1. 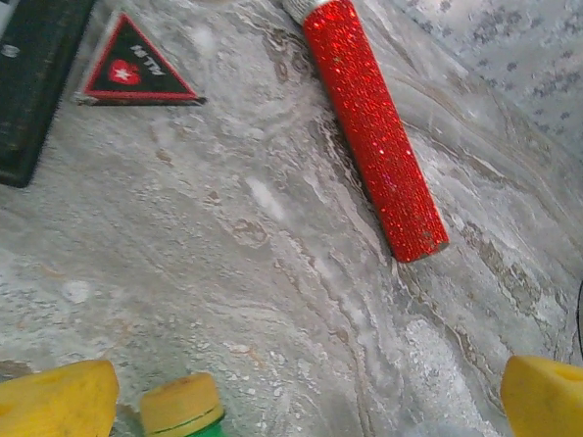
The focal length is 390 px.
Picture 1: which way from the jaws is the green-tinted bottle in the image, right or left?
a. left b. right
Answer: a
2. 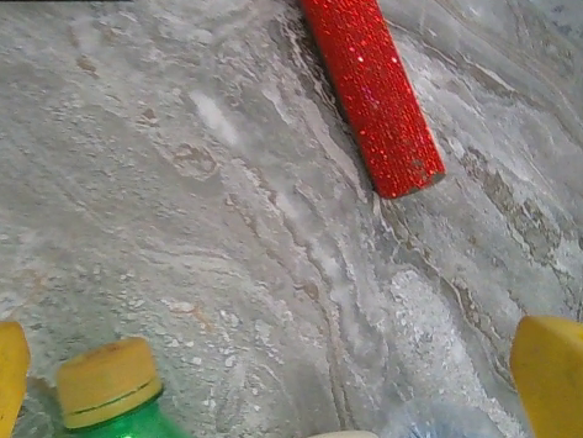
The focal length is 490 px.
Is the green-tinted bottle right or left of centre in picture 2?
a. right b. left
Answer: b
